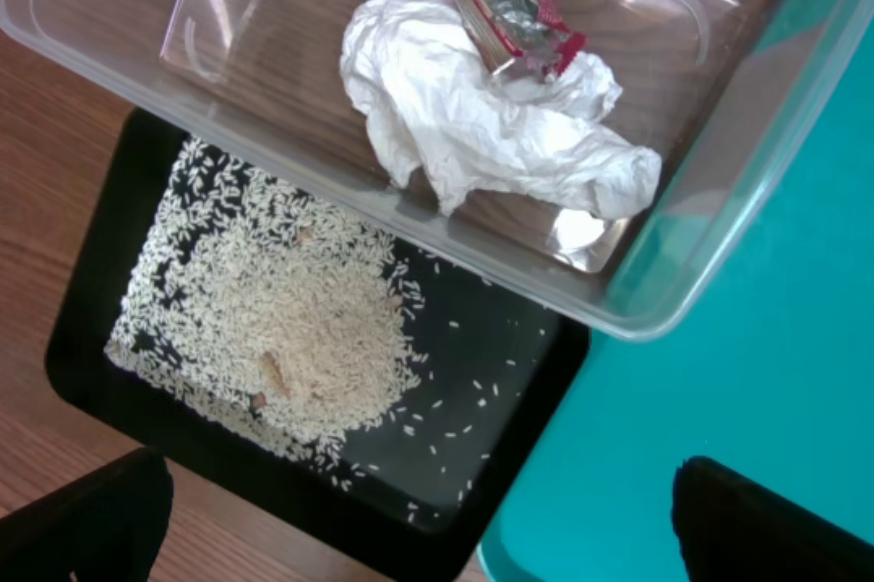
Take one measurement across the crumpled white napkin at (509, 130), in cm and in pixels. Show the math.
True span ~ 17.4 cm
Opposite edges: (341, 68), (657, 185)
Apparent span = sqrt((657 - 341)**2 + (185 - 68)**2) = 337 px
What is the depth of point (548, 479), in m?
0.313
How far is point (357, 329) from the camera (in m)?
0.314
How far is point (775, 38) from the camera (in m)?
0.233
